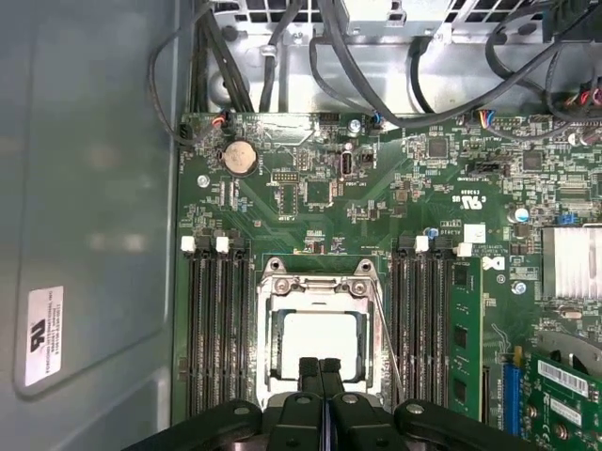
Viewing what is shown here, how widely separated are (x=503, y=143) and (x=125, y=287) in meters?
0.231

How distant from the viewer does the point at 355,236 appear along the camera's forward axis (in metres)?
0.230

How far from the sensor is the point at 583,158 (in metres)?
0.227

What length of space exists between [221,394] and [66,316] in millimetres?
120

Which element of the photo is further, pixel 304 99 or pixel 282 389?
pixel 304 99

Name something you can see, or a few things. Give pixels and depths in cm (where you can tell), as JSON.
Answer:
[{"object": "case wall", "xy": [86, 216], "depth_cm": 14.5}, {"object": "grey cpu cover", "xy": [315, 283], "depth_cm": 22.4}, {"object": "thin wire locking lever", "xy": [388, 339]}]

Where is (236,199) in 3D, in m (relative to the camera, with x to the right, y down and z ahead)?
(-0.039, -0.019, 0.234)

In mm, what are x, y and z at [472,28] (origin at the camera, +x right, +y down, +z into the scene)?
(115, -133, 244)

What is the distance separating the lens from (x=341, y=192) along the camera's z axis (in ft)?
0.760

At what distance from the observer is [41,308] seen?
0.399ft

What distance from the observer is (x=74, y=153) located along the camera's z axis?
0.449 feet

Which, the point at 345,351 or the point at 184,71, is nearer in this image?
the point at 345,351

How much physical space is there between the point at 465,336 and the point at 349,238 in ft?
0.279

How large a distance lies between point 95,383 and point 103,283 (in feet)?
0.136

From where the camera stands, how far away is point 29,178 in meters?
0.115

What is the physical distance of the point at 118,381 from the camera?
17.1 cm

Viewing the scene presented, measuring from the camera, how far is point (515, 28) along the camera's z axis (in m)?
0.243

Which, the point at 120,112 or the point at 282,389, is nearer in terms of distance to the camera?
the point at 120,112
